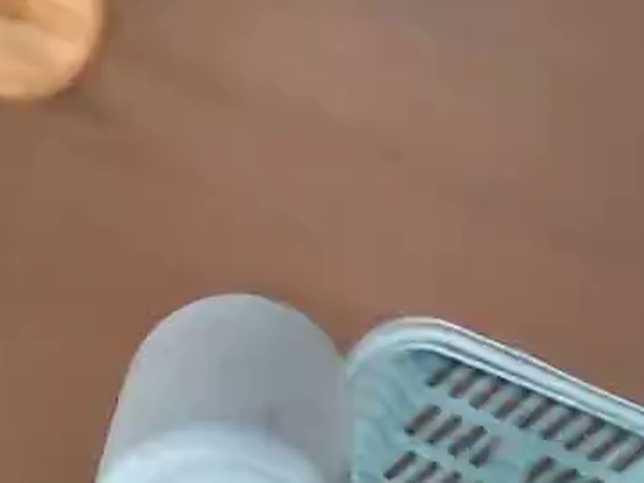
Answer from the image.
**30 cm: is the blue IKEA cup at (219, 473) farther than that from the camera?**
No.

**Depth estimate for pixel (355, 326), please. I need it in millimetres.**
542 mm.

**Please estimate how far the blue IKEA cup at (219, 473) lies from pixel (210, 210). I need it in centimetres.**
45.3 cm.

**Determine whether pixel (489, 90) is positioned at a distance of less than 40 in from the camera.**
Yes.

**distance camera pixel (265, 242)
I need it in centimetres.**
55.1 cm.

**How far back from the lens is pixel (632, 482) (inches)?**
20.1 in.

